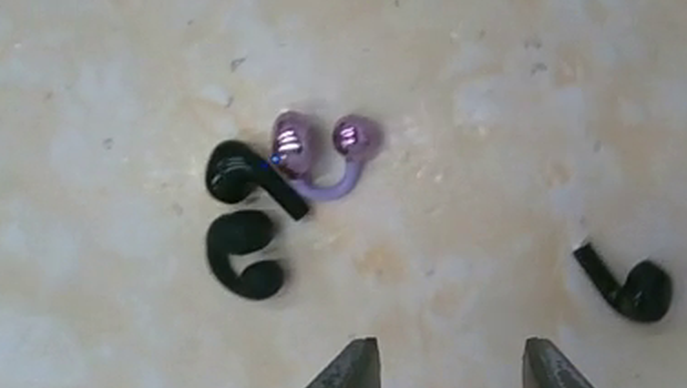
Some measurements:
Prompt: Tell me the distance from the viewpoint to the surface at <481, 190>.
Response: 0.229 m

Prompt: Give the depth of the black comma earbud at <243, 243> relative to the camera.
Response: 0.233 m

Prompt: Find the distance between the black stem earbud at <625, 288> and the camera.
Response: 0.215 m

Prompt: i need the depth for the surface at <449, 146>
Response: 0.231 m

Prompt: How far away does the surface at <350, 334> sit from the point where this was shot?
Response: 0.237 m

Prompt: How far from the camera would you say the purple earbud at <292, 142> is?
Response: 0.228 m

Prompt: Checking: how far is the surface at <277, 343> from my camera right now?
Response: 0.242 m

